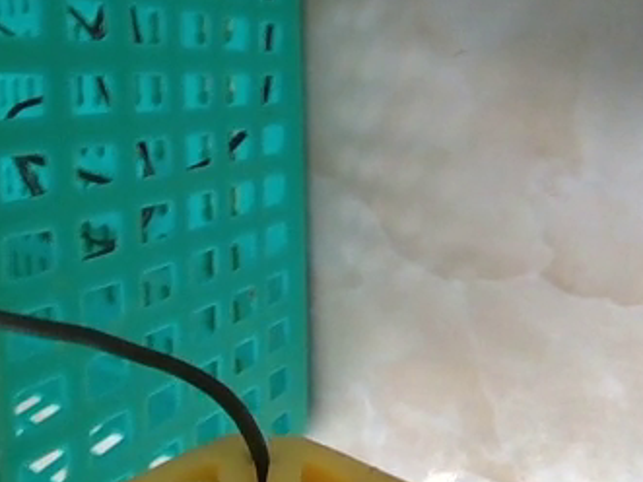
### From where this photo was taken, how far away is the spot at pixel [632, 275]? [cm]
13.9 cm

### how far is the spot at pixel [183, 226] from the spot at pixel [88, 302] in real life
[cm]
2.8 cm

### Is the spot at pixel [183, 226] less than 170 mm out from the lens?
Yes

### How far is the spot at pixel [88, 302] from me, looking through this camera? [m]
0.105 m

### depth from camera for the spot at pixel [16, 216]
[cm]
8.5 cm

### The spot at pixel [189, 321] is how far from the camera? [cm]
13.3 cm

